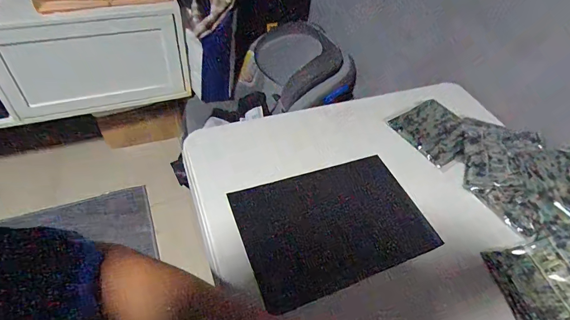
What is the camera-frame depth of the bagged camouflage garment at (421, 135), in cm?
63.2
